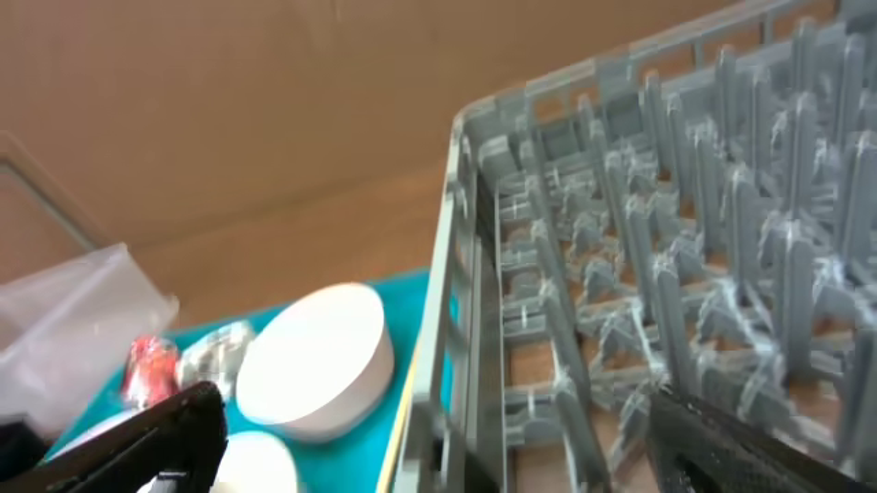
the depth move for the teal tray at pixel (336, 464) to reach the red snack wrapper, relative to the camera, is farther
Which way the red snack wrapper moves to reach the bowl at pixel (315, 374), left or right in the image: right.
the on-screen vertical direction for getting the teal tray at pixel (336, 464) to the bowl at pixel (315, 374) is up
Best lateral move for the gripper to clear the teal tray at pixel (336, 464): right.
